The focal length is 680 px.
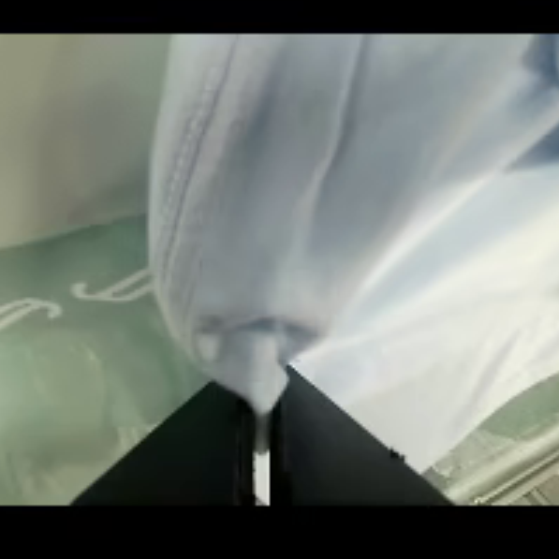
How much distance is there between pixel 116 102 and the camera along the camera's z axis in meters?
0.128

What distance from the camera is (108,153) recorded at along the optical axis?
13.3 centimetres

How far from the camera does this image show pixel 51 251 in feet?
0.460

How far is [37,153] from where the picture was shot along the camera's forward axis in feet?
0.411

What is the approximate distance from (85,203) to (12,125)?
2.3cm

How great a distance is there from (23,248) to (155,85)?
0.139ft

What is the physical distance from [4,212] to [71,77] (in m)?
0.029

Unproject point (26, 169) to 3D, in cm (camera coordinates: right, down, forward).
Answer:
(-4.7, -2.1, 12.6)

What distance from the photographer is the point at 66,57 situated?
0.117 metres

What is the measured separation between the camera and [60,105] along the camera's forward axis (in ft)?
0.400

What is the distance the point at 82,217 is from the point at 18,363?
4.1cm

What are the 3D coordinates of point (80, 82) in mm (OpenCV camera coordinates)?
(-36, -36, 121)

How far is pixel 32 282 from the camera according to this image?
0.468 ft

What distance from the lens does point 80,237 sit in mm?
142

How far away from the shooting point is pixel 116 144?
0.133 m

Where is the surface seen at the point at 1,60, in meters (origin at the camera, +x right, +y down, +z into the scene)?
(-0.046, -0.036, 0.111)
